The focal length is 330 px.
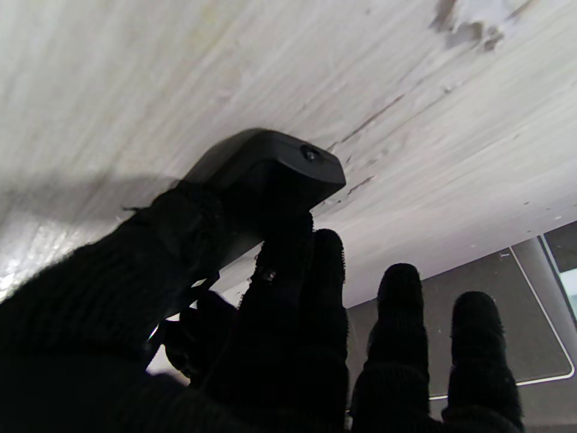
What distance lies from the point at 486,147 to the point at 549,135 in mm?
32

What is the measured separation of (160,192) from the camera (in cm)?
10.7

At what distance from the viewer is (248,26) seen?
0.215 ft

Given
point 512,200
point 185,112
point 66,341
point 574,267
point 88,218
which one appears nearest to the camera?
point 66,341

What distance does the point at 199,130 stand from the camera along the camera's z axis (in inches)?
3.44

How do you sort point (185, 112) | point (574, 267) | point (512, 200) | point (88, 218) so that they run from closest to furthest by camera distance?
point (185, 112) < point (88, 218) < point (512, 200) < point (574, 267)

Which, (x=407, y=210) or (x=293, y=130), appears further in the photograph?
(x=407, y=210)

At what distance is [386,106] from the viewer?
97mm

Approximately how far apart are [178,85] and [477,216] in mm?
217

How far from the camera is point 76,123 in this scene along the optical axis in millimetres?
75

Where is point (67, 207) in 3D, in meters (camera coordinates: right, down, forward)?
(-0.068, -0.003, 0.102)

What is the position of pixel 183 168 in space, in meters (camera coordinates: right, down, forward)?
(-0.032, -0.015, 0.100)

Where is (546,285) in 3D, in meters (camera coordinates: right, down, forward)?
(0.301, 0.081, 0.373)

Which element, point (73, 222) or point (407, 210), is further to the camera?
point (407, 210)

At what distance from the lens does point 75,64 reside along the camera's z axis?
0.064 meters

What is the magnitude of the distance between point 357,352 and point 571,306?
0.920ft

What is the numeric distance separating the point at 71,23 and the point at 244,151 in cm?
4.8

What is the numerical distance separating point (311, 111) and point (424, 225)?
5.76 inches

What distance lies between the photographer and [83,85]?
0.068 m

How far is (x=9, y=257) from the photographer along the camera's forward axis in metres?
0.119

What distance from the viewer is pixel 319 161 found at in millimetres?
104

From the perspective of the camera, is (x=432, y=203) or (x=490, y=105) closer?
(x=490, y=105)
